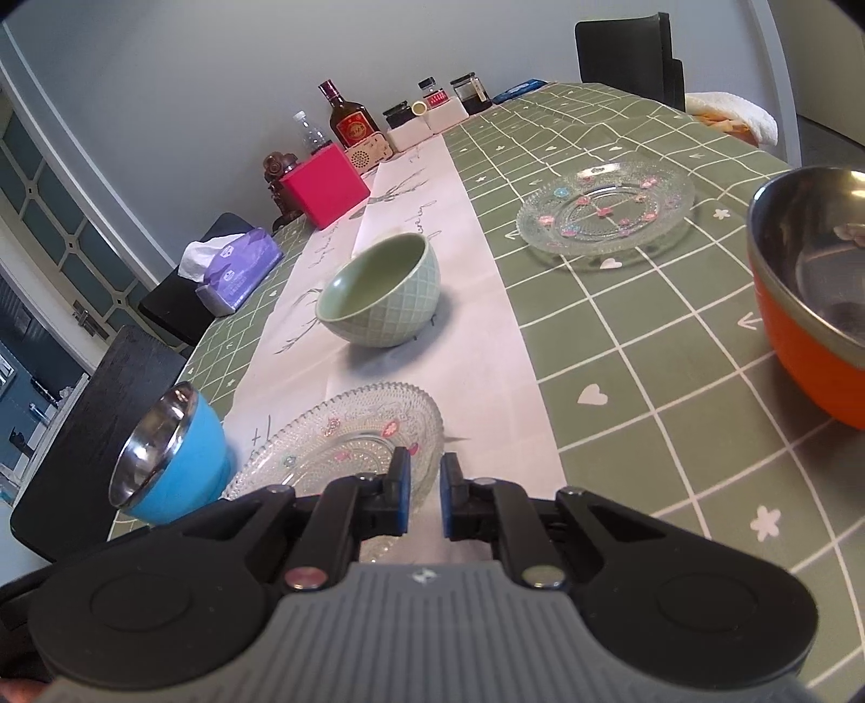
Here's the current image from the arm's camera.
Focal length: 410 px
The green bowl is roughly 0.087 m across.
